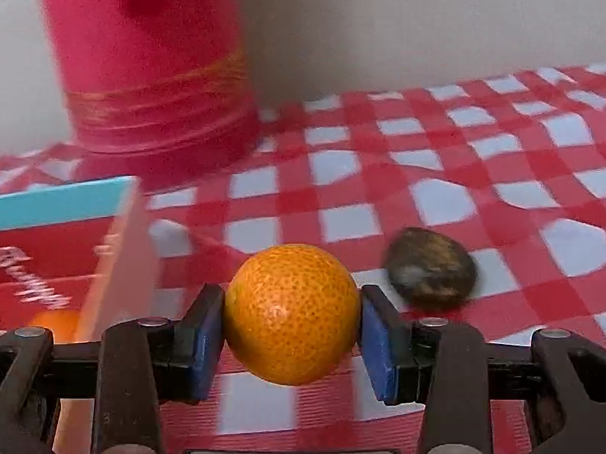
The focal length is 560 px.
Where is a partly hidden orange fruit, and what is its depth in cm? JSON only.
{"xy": [294, 306], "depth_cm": 12.0}
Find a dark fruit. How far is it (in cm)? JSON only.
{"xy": [430, 269], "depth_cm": 23.0}
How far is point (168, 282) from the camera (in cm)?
28.5
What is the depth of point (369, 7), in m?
0.479
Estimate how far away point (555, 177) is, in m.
0.317
